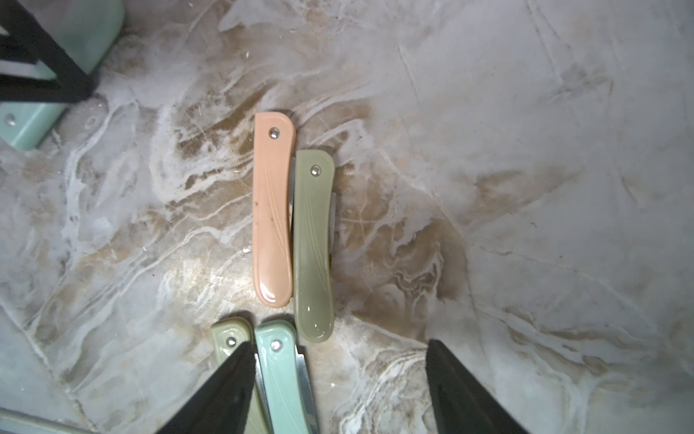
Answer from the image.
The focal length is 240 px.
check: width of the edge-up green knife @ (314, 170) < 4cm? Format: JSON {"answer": true}
